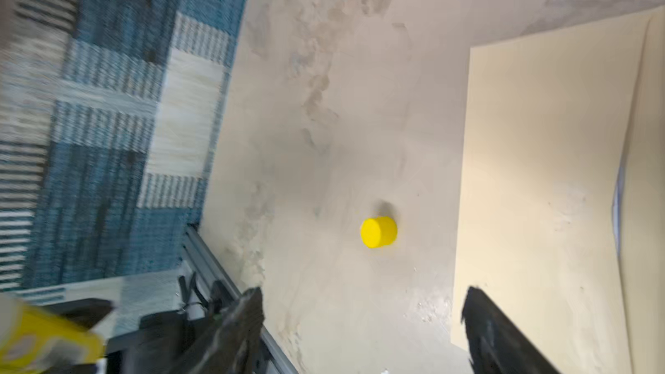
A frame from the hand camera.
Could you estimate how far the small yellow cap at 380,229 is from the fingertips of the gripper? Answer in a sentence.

The small yellow cap at 380,229 is located 6.1 in from the end effector's fingertips.

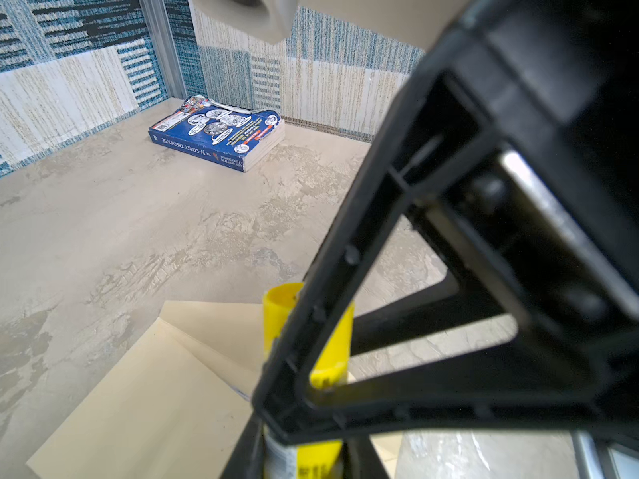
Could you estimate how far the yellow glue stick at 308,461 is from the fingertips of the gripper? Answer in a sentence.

The yellow glue stick at 308,461 is located 0.9 in from the end effector's fingertips.

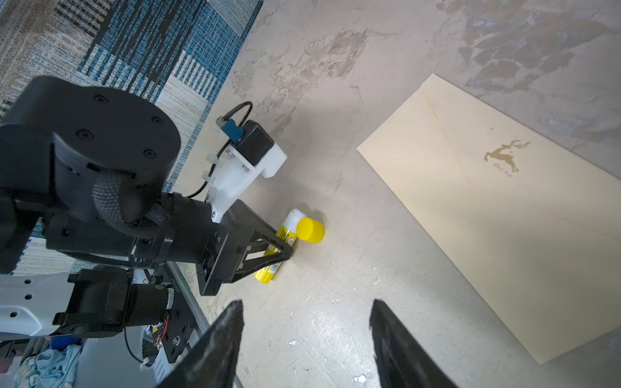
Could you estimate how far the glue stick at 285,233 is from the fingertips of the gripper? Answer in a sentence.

The glue stick at 285,233 is located 7.3 in from the end effector's fingertips.

